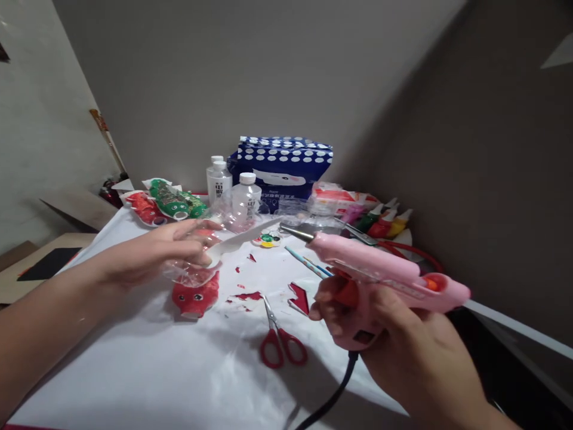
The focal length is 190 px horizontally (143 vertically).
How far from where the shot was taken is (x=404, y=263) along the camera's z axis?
0.153m

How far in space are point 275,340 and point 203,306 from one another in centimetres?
11.1

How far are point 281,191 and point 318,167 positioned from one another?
0.125m

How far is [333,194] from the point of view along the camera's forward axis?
0.559 m

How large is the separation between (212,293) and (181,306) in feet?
0.148

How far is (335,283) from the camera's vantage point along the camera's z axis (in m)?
0.178

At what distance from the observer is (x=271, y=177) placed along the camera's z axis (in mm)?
498

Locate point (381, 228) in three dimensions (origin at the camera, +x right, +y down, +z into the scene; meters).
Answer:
(0.200, 0.041, 0.488)

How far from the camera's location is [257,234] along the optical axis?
0.167 metres

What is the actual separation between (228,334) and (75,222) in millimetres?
2024

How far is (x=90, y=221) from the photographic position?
1302 millimetres

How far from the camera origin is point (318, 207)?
0.551m

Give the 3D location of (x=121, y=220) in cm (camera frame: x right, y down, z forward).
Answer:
(-45.7, 1.9, 42.5)

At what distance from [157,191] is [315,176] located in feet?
1.262

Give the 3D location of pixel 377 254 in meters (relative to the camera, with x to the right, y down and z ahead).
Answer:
(0.060, 0.036, 0.151)

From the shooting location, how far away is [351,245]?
0.150m

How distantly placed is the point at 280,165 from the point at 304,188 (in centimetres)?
11.8

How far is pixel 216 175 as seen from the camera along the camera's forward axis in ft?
1.475
